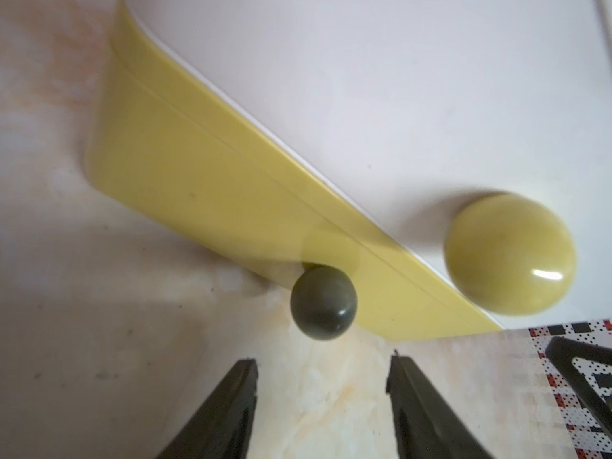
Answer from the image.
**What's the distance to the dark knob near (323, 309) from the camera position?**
about 10 centimetres

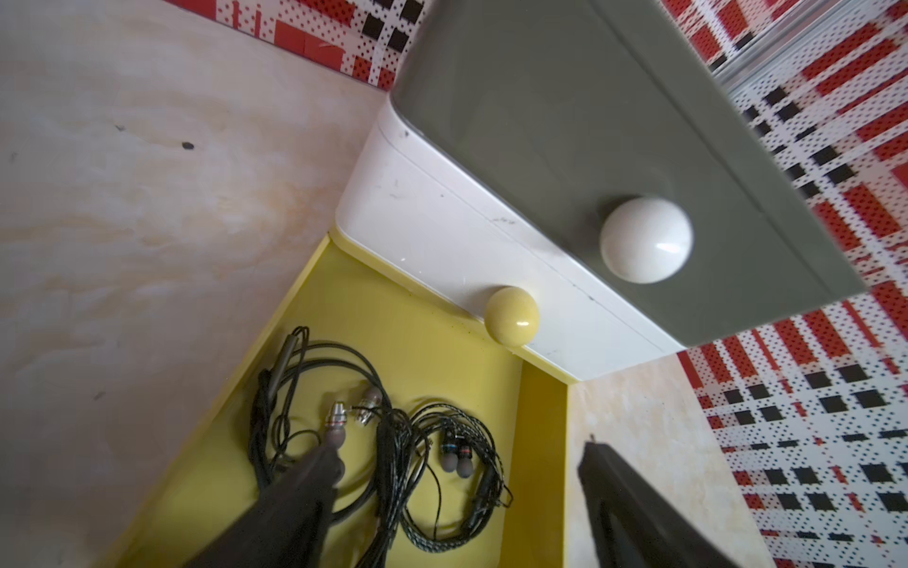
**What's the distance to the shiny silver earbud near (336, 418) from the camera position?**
about 19 centimetres

